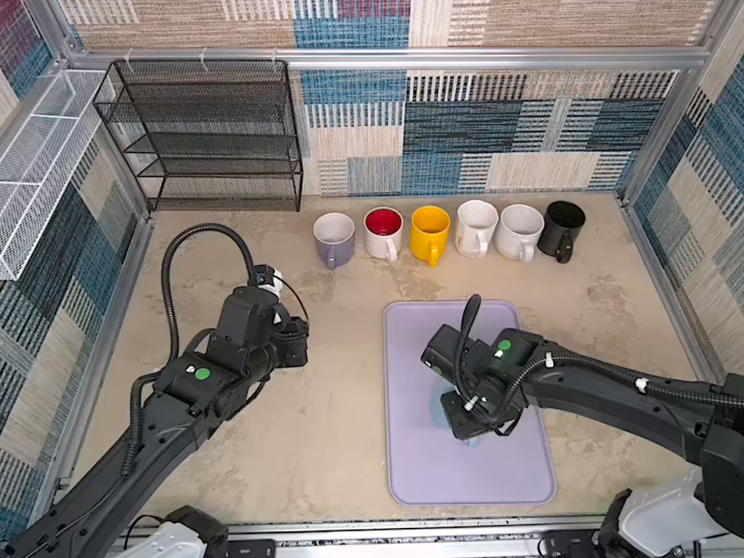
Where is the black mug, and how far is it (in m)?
(564, 219), 1.070 m
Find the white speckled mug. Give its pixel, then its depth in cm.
(521, 225), 111.1 cm
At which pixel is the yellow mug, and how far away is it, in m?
(431, 223), 1.092 m
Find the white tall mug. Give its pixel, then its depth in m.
(477, 217), 1.078 m
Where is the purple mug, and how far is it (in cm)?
(334, 231), 109.7 cm
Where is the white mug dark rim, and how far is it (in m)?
(383, 225), 1.109 m
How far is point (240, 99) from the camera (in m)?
1.05
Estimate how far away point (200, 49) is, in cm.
94.7
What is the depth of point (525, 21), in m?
0.93
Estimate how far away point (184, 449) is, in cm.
51.5
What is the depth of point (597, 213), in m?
1.20
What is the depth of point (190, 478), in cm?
83.2
